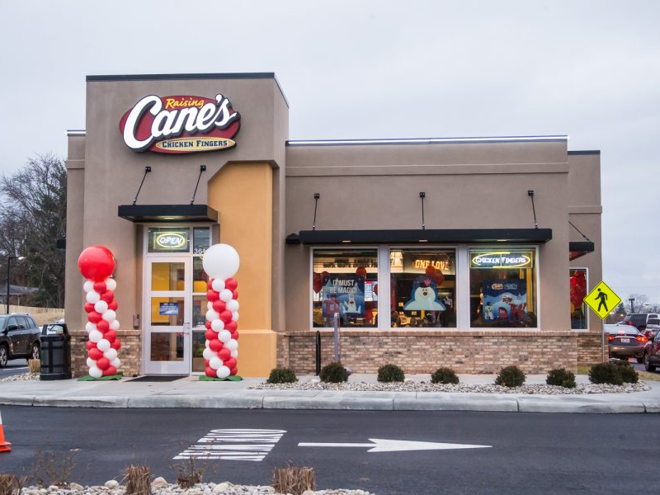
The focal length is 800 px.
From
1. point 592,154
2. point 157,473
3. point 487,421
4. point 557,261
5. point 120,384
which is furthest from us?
point 592,154

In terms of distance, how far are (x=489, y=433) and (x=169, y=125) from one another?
11.2 meters

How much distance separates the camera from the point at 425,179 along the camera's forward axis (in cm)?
2022

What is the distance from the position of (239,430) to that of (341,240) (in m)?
8.74

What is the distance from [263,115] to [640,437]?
11276 mm

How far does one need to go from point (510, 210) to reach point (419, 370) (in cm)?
455

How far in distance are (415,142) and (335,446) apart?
11757 mm

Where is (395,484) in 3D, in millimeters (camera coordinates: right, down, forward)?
(645, 2332, 7905)

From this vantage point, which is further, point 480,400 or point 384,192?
point 384,192

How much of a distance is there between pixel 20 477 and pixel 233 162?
11.9 metres

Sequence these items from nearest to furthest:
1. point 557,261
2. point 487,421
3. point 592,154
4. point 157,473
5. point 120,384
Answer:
point 157,473 < point 487,421 < point 120,384 < point 557,261 < point 592,154

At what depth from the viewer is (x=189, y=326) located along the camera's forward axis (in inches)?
743

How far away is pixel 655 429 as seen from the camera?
11735 mm

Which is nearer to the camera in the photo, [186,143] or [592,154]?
[186,143]

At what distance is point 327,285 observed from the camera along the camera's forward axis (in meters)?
20.3

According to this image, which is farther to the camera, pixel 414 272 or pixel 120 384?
pixel 414 272

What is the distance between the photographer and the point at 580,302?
2500 cm

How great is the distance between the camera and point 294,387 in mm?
15833

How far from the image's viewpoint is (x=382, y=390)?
15.6 m

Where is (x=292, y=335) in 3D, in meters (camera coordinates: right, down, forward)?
(-0.93, 2.18, 19.94)

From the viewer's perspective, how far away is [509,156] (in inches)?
793

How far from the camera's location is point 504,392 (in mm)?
15373

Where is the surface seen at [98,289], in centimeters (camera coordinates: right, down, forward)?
(-513, 94, 1768)
